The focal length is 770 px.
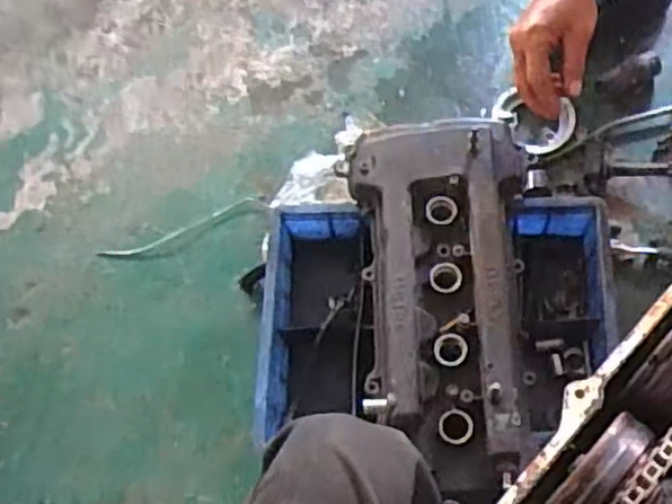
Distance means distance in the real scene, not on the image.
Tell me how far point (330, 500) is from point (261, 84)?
923 mm

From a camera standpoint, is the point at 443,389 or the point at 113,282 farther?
the point at 113,282

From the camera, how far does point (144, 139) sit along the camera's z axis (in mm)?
1243

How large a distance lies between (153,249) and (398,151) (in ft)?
1.30

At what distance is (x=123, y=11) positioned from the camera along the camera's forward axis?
140.7 centimetres

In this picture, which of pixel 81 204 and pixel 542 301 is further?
pixel 81 204

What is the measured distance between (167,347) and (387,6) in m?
0.66

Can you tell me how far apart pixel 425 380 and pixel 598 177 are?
0.44m

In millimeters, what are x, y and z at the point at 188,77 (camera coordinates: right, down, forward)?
(-225, -274, 1286)

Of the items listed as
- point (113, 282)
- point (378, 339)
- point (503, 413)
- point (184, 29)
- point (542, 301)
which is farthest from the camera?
point (184, 29)

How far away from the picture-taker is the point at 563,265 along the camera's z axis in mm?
1038

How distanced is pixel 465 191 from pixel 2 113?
78.5 centimetres

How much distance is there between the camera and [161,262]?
1116 millimetres

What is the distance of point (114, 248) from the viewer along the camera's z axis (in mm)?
1165

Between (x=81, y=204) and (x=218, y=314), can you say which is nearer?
(x=218, y=314)

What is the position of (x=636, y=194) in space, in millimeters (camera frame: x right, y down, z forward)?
(429, -83, 1062)

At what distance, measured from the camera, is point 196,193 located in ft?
3.89

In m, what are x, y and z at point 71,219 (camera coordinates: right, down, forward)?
(-0.371, -0.044, 1.175)

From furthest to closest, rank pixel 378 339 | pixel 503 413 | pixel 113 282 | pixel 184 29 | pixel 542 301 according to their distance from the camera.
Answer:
pixel 184 29 > pixel 113 282 > pixel 542 301 > pixel 378 339 > pixel 503 413

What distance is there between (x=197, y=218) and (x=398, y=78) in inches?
14.78

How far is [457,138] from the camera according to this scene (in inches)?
36.53

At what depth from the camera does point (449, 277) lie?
2.882 feet

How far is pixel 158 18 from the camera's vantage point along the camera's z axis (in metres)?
1.37
